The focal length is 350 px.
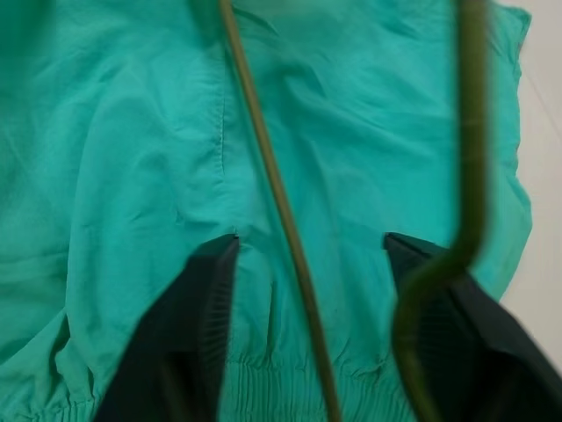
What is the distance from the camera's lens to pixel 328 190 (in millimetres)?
184

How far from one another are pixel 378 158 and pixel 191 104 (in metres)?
0.108

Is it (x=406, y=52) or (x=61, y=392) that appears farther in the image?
(x=406, y=52)

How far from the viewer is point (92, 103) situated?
16.5 cm

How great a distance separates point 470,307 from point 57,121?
178mm

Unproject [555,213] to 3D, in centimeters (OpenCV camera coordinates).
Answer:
(19.1, 0.2, 23.5)

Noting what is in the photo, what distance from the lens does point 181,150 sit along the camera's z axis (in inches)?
6.44

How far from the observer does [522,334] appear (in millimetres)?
64

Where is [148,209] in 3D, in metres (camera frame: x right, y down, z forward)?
(-0.057, 0.000, 0.154)

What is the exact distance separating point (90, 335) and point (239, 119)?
119 millimetres

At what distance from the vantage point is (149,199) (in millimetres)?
156

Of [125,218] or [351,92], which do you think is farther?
[351,92]

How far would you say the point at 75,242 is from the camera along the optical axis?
0.463ft

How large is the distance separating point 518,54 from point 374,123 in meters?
0.169

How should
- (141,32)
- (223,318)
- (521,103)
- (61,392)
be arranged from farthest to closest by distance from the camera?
(521,103), (141,32), (61,392), (223,318)

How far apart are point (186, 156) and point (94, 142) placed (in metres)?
0.040

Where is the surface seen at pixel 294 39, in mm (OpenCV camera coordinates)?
(11, -104, 210)

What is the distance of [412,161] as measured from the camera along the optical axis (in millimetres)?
206

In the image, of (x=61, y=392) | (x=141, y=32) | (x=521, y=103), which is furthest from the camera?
(x=521, y=103)

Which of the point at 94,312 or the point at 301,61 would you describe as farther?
the point at 301,61

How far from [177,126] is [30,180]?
0.223 feet

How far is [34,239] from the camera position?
0.140 metres

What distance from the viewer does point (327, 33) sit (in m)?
0.222
